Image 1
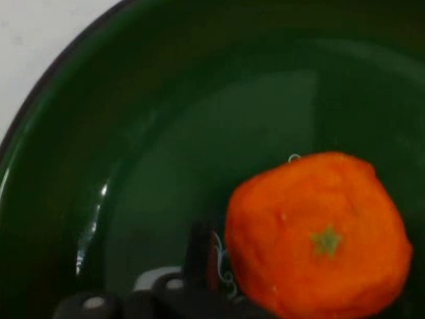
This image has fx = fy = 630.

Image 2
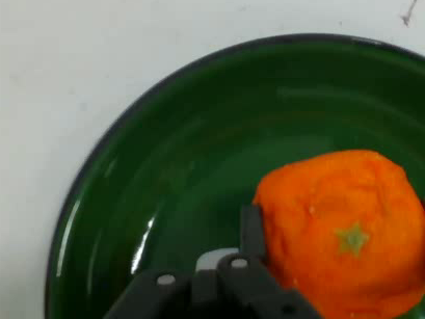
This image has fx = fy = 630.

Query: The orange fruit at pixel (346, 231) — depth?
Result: 7.0in
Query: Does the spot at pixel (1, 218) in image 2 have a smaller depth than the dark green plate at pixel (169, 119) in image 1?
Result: Nope
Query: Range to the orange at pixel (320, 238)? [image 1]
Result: 7.3in
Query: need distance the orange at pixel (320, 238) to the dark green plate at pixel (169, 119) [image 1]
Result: 3.5in
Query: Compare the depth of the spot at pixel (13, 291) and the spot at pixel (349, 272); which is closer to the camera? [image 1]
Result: The spot at pixel (349, 272)
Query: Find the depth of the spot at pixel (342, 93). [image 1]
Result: 9.5in
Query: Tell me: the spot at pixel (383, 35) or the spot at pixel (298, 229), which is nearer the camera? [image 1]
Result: The spot at pixel (298, 229)
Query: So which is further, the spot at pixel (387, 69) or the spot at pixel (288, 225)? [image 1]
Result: The spot at pixel (387, 69)
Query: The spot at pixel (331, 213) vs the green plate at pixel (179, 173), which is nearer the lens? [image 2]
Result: The spot at pixel (331, 213)
